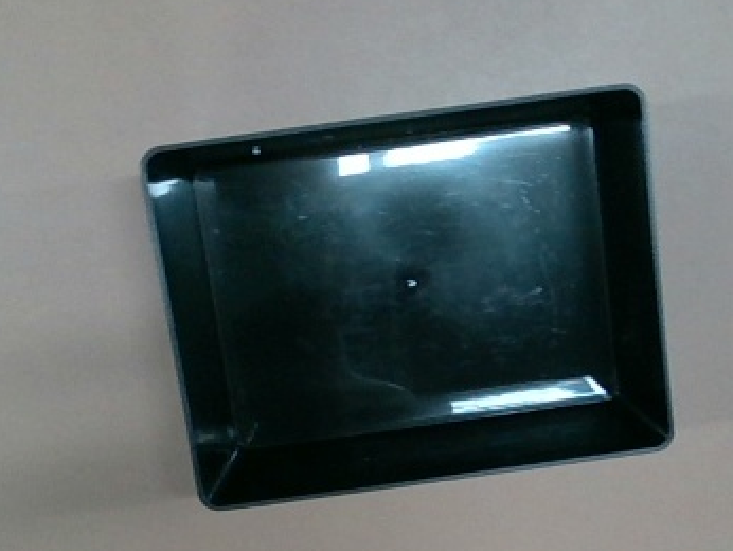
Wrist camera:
Please verify whether the lens is less than 30 centimetres from the point at (253,145). -> no
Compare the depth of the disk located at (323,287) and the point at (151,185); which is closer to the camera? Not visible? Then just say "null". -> null
Find the black box. Give the pixel, then the depth in cm. Not visible? Then just say "null". -> (414,293), 61.9 centimetres
need distance the point at (295,386) to the point at (1,418)
(in cm) -> about 23.7 centimetres
